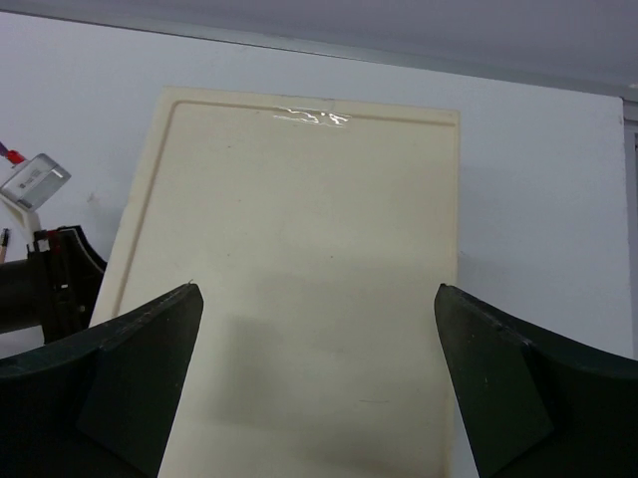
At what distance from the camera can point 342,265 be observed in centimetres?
19.0

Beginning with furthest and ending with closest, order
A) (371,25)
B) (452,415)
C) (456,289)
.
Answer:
(371,25) > (452,415) > (456,289)

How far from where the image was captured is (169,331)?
0.391ft

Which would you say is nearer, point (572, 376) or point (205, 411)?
point (572, 376)

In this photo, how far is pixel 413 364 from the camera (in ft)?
0.574

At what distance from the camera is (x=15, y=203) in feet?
0.951

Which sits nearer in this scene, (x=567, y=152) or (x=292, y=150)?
(x=292, y=150)

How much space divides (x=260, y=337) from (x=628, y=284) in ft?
1.410

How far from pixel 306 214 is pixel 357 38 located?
0.412 metres

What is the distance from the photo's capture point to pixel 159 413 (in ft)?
0.365

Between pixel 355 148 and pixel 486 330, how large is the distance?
5.15 inches

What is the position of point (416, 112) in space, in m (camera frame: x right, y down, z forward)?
(0.055, -0.068, 0.213)

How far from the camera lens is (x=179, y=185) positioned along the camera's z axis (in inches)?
8.09

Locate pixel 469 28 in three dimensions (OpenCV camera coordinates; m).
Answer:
(0.186, -0.254, 0.471)

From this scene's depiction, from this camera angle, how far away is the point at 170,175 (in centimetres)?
20.7

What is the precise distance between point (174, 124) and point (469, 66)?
1.441 ft

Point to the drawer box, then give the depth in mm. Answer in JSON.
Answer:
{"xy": [299, 279], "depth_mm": 189}

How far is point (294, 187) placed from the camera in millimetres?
203
